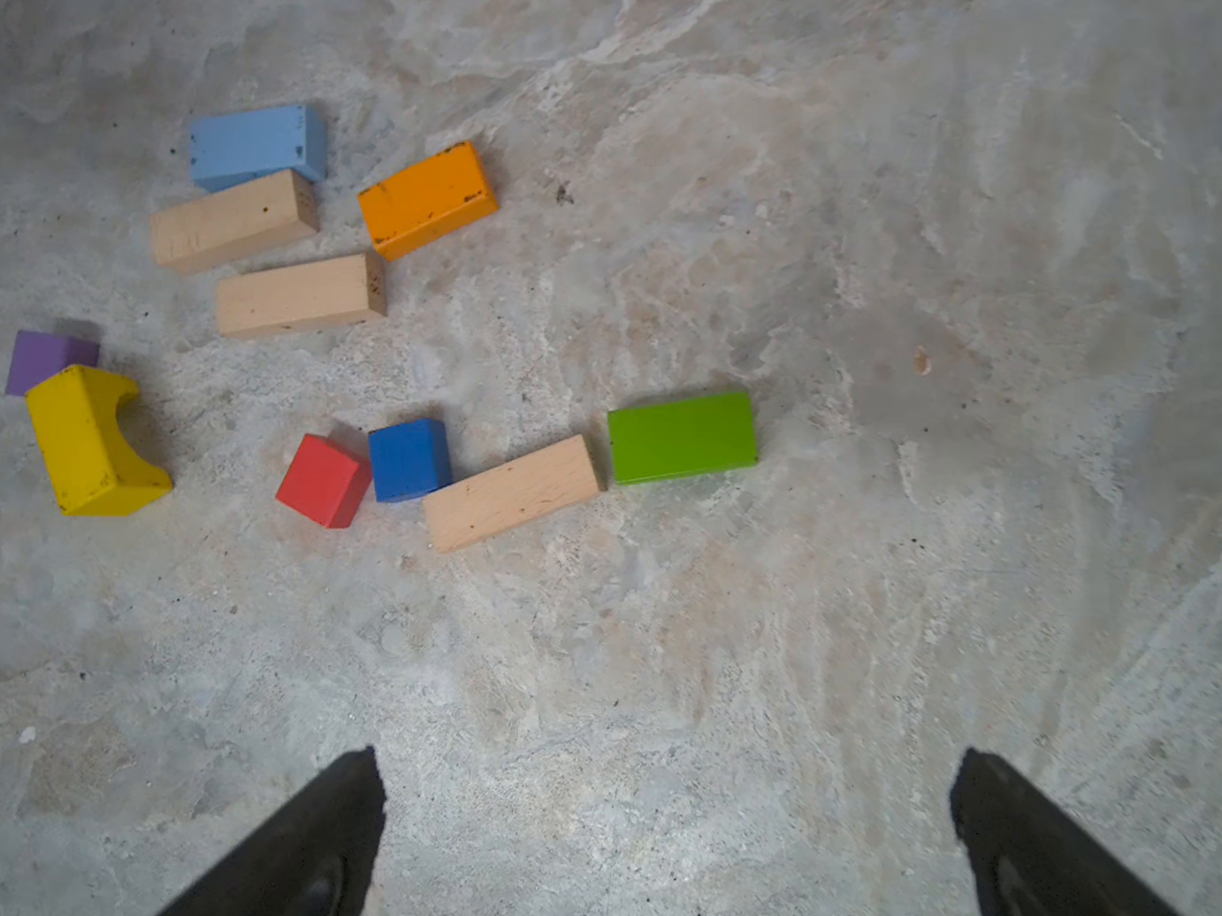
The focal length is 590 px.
**Question:** Would shoving the blue cube seen at (255,144) leftward bring it closer to the middle of the picture?
**Answer:** no

**Question:** To move the view from the blue cube seen at (255,144) over to the green rectangular wooden brick seen at (685,438), should the camera pan right or left?
**Answer:** right

**Question:** Imagine showing someone this image flipped left-to-right; which object would they see farther left, the red cube seen at (325,483) or the green rectangular wooden brick seen at (685,438)?
**Answer:** the green rectangular wooden brick

**Question:** If the red cube seen at (325,483) were shoved to the left across the picture, would it head toward the edge or the middle?
**Answer:** the edge

**Question:** Would turning the camera to the right make the purple cube seen at (42,354) drift toward the edge of the frame?
**Answer:** yes

